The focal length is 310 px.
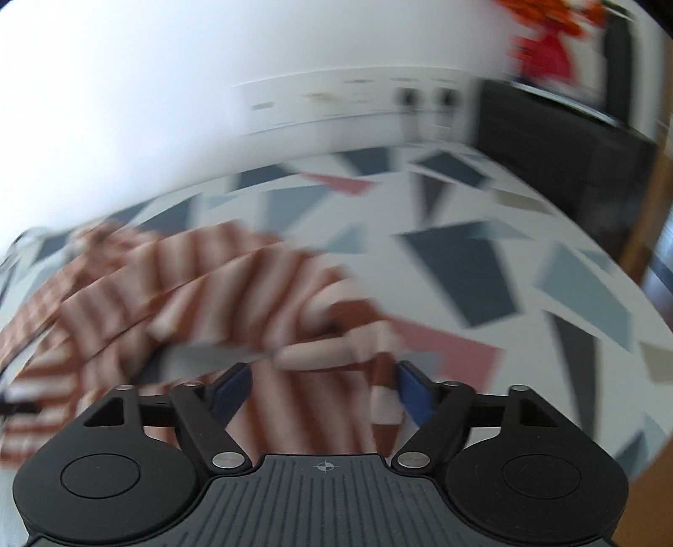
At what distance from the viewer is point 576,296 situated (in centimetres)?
24.4

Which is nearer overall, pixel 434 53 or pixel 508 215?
pixel 508 215

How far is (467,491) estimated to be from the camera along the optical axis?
45mm

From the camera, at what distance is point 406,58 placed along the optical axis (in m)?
0.438

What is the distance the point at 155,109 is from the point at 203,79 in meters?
0.098

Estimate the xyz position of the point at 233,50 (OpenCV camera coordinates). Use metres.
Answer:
(-0.143, -0.395, 0.384)

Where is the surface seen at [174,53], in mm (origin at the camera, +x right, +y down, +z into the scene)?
(-241, -392, 361)

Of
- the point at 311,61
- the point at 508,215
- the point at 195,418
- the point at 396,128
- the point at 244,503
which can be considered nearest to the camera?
the point at 244,503

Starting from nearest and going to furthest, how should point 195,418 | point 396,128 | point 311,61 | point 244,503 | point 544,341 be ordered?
point 244,503, point 195,418, point 544,341, point 311,61, point 396,128

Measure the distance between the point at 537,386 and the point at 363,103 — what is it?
1.683ft

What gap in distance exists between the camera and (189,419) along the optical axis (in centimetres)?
7.0

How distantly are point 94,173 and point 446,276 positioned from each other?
0.615 metres

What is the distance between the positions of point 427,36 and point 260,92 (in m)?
0.326

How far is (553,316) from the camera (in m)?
0.234

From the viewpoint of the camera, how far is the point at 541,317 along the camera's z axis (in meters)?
0.235

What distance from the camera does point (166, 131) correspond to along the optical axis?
1.478 ft

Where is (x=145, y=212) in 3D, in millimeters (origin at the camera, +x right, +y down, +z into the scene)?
(-307, -141, 476)

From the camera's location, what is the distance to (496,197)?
385 mm

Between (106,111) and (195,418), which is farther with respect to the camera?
(106,111)

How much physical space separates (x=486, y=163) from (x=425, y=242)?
0.286 metres

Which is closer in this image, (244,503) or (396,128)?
(244,503)

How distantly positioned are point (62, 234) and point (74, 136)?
0.214 metres

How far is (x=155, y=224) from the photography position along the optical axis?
43.5cm
